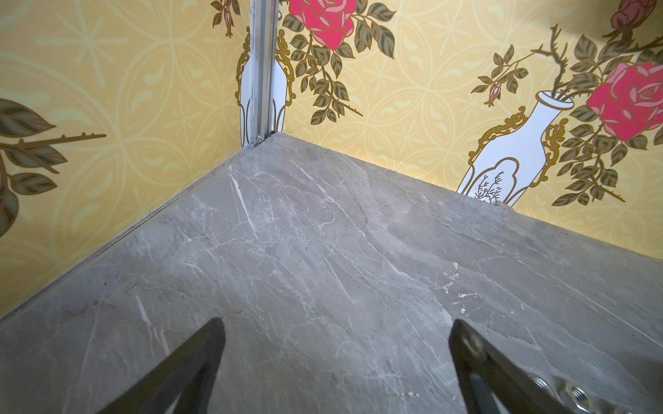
Query: How far off is the nut at [572, 395] from the hand's fingertips?
Result: Approx. 273 mm.
